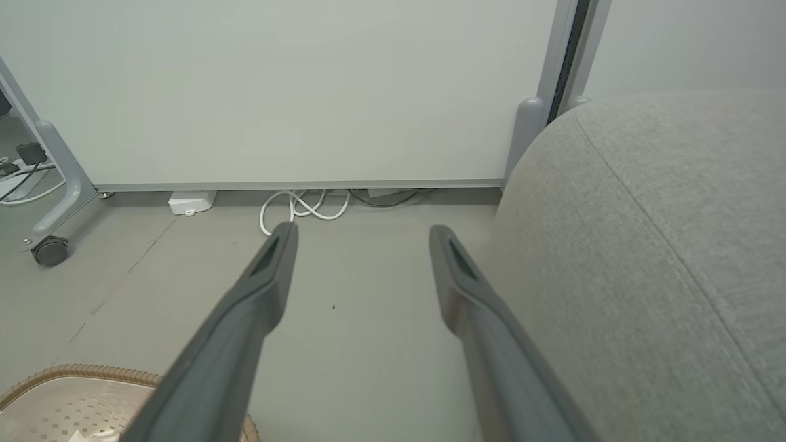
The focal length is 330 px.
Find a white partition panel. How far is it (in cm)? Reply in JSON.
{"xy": [273, 76], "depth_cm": 56.7}
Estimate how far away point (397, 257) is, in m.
0.62
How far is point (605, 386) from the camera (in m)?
0.16
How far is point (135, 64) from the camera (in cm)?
57.3
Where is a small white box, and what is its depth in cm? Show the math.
Position in the image: (190, 203)
Edge pixels: (168, 203), (213, 203)
Size in pixels = 213 - 168 = 45 px
Actual size ~ 10.1 cm
Depth = focal length * actual size / size in pixels = 330 * 10.1 / 45 = 74.1 cm
